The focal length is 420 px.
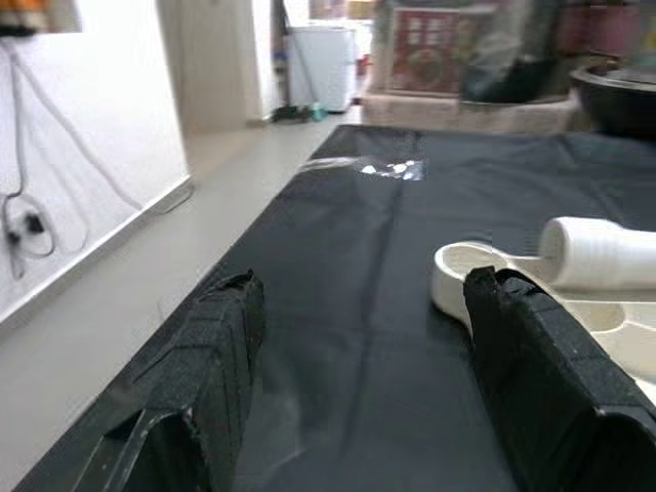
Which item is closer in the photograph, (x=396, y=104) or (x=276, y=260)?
(x=276, y=260)

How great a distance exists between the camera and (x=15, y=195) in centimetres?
121.8

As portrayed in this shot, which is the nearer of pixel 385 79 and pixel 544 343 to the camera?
pixel 544 343

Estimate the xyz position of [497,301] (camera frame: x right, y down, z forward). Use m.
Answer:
(0.035, 0.013, 0.086)

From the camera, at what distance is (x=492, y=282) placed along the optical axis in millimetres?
91

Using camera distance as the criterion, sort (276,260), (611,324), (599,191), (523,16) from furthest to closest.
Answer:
(523,16)
(599,191)
(276,260)
(611,324)

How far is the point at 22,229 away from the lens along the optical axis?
1250 millimetres

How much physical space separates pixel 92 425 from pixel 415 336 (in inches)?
8.26

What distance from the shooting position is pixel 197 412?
6.0cm

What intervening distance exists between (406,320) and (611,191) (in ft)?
1.265

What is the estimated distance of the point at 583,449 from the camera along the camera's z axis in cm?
6.2

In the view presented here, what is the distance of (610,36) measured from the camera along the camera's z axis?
2.758 feet

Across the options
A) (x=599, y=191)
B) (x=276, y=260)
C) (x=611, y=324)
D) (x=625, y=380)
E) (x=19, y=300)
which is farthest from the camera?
(x=19, y=300)

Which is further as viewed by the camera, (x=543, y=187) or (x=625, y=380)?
(x=543, y=187)

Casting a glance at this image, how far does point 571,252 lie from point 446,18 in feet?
2.644

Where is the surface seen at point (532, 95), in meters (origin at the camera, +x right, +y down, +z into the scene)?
(0.472, -0.342, 0.957)

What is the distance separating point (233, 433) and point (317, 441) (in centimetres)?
16.4

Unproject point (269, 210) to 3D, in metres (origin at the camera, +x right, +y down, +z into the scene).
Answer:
(-0.069, -0.035, 0.465)

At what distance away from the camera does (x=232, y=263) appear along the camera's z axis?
37.0 cm

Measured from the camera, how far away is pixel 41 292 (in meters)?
1.323

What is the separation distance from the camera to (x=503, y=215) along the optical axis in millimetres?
464

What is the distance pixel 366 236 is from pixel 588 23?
88.2 centimetres
